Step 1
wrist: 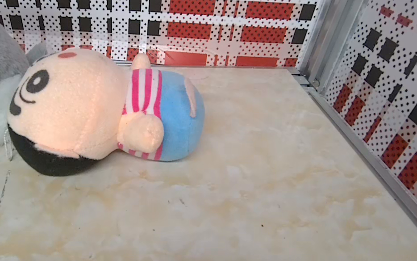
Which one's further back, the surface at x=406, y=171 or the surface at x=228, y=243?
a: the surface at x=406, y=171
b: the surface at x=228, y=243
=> a
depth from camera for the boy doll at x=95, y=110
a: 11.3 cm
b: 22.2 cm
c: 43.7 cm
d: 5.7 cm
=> b
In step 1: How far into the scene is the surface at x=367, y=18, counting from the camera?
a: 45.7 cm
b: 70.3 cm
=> a
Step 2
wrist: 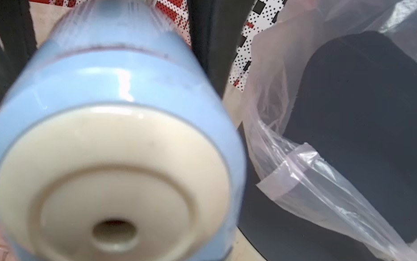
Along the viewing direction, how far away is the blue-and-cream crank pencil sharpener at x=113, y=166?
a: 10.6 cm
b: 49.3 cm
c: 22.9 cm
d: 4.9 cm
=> d
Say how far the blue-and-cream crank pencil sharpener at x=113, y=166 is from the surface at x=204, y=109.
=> 1.9 cm
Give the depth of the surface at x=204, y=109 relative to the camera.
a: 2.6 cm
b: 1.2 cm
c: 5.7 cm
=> c
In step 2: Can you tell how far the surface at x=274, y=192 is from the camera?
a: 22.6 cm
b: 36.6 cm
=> a
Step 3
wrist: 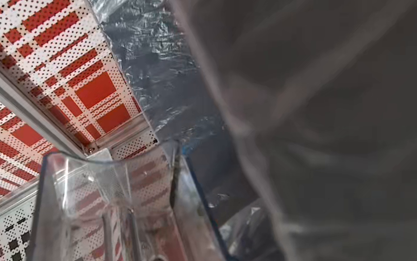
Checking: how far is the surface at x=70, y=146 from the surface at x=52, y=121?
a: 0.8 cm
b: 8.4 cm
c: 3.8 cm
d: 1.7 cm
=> b
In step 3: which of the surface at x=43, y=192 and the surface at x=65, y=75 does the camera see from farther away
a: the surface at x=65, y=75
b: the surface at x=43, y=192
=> a
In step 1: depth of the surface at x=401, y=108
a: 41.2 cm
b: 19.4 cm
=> a
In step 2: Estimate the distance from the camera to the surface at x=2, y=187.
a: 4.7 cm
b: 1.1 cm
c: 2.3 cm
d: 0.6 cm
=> a
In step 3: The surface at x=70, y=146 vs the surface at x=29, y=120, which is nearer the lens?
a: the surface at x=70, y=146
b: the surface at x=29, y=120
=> b
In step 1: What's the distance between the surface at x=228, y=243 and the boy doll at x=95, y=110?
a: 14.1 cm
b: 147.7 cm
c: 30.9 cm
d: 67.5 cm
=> a
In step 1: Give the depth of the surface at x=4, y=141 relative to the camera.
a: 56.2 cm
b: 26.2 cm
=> b
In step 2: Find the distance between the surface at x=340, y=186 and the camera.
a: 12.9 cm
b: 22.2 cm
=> b
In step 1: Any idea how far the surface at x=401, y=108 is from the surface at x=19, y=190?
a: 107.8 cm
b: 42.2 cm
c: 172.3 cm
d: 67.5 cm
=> b
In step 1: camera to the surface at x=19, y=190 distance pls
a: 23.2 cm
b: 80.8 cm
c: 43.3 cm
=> a
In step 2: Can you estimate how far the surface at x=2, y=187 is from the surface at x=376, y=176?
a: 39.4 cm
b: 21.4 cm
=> b
